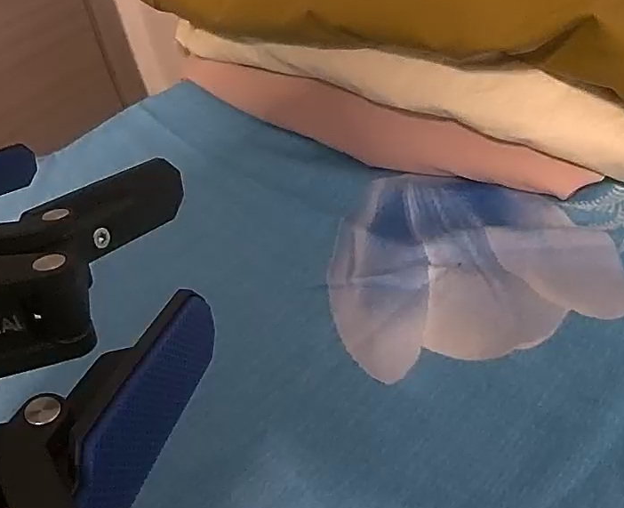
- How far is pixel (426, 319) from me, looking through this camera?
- 221 millimetres
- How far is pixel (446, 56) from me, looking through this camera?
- 225 millimetres
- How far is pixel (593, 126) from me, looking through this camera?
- 208 millimetres
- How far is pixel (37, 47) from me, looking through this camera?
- 1195 millimetres
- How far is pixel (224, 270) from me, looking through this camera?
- 276 millimetres
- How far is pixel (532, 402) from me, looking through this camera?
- 180 millimetres
